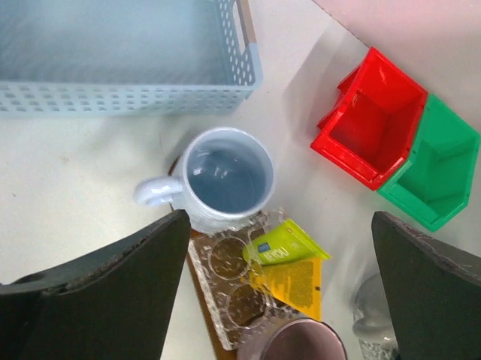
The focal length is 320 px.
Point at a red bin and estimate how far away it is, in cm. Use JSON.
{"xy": [368, 127], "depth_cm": 54.5}
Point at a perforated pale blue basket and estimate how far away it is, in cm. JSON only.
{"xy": [80, 58], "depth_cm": 39.2}
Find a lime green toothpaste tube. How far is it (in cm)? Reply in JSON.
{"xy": [286, 245], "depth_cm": 27.4}
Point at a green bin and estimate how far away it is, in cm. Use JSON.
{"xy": [428, 187], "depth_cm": 55.6}
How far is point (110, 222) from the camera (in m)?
0.357
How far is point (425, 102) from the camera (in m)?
0.507
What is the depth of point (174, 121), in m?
0.418
